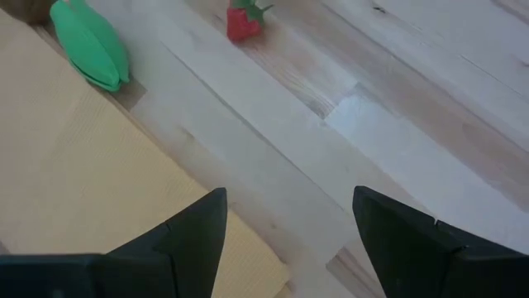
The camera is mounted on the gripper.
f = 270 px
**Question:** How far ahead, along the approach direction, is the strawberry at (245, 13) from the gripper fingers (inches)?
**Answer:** 5.9 inches

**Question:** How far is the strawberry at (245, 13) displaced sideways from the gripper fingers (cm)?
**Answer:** Left: 2.8 centimetres

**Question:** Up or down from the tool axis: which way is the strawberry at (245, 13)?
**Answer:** Up

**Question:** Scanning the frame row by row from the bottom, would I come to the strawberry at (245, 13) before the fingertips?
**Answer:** No

